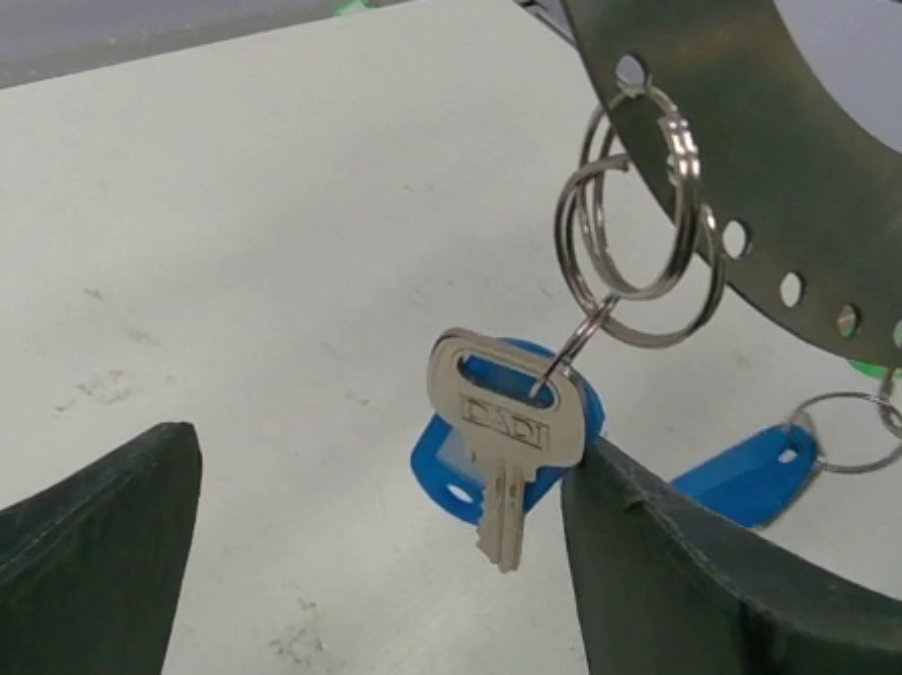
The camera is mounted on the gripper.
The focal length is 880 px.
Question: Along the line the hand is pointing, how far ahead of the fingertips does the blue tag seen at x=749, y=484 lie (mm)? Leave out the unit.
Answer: 152

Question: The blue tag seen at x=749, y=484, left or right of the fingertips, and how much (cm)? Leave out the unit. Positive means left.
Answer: -18.1

